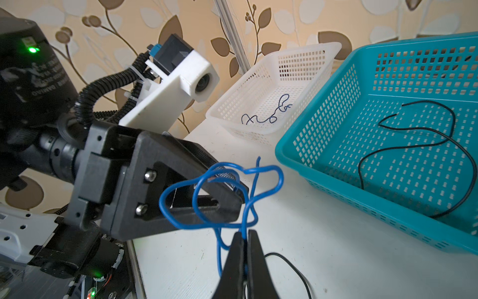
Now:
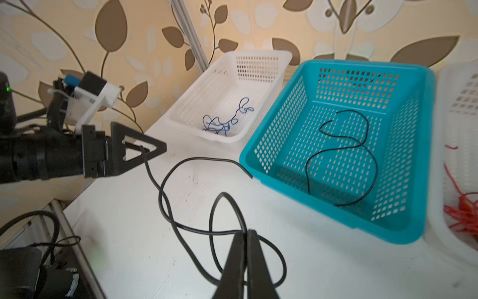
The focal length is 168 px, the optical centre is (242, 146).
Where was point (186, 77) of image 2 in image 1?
[229, 83]
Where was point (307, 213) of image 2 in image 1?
[361, 223]
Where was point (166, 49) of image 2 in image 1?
[213, 58]
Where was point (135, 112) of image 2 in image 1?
[184, 114]
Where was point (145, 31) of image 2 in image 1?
[196, 42]
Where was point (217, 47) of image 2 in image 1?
[260, 52]
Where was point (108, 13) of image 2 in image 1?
[168, 29]
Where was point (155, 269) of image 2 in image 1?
[185, 258]
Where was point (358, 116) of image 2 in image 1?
[436, 108]
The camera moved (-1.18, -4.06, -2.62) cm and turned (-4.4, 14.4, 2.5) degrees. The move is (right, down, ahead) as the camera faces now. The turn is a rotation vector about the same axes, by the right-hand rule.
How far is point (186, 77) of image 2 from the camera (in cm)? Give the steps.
In image 1: (229, 83)
Lens distortion: small, but non-square pixels can throw off triangulation
Estimated depth ≈ 78.1 cm
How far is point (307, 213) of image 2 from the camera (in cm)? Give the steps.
In image 1: (361, 223)
Lens distortion: small, but non-square pixels can throw off triangulation
Estimated depth ≈ 32.8 cm
